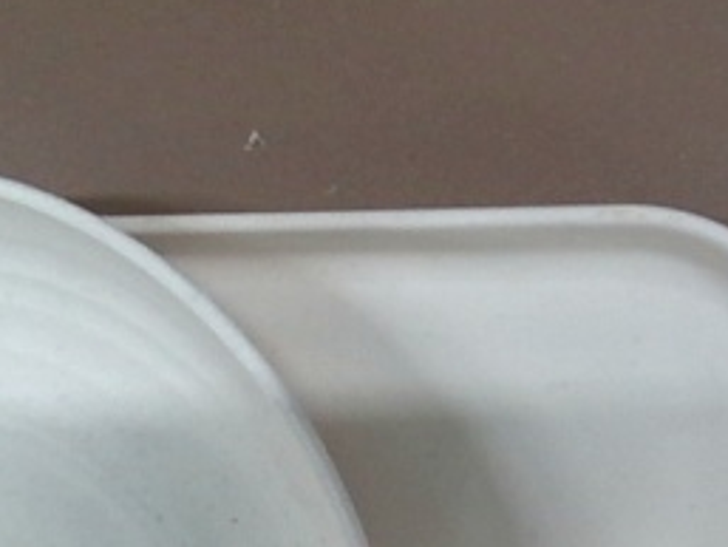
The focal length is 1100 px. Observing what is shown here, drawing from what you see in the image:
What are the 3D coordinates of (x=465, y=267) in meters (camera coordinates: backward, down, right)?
(-0.182, -0.001, 0.017)

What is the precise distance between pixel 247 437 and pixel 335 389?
22mm

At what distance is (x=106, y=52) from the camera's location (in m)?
0.215

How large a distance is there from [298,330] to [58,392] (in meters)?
0.040

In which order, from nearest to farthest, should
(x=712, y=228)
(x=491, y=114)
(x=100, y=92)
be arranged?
(x=712, y=228) < (x=491, y=114) < (x=100, y=92)

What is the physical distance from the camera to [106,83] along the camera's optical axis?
21.4cm

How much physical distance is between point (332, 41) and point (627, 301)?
0.072 metres

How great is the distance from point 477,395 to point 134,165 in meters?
0.079

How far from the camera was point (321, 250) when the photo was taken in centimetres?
19.0

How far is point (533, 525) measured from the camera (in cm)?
17.2

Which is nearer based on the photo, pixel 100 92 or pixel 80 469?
pixel 80 469

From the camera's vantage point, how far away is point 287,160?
20.0cm

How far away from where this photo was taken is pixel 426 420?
0.180m

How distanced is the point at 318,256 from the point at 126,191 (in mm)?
42

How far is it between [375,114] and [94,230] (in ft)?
0.183

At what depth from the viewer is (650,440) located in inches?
6.63

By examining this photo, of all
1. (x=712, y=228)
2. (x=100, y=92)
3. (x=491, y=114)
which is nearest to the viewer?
(x=712, y=228)

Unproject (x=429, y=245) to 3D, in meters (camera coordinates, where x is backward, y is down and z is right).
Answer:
(-0.184, -0.005, 0.011)

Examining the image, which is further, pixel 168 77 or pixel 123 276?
pixel 168 77

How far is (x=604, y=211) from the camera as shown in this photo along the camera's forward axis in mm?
173

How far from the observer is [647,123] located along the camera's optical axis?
0.182m

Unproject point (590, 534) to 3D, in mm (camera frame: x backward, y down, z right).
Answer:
(-169, 41, 36)
